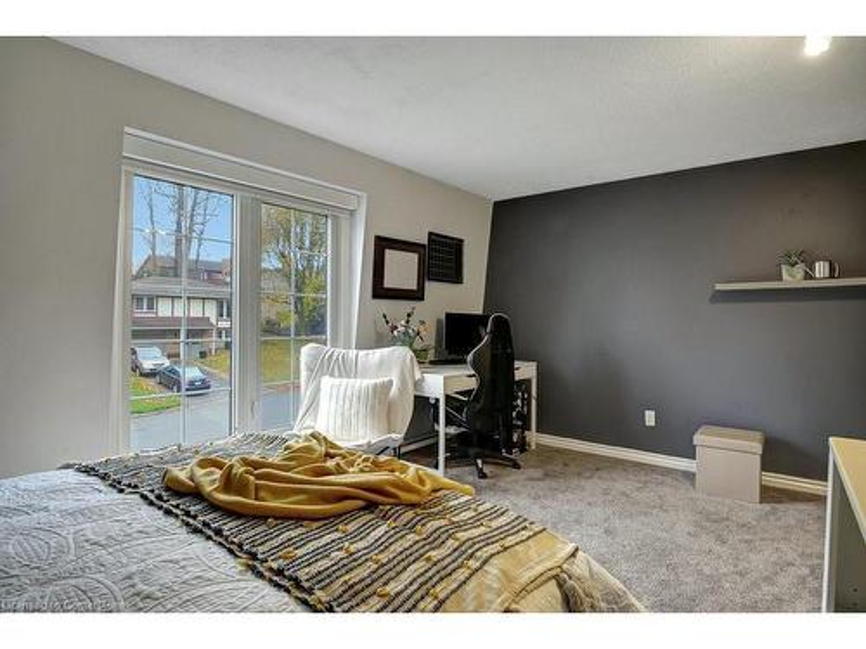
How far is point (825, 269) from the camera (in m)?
3.022
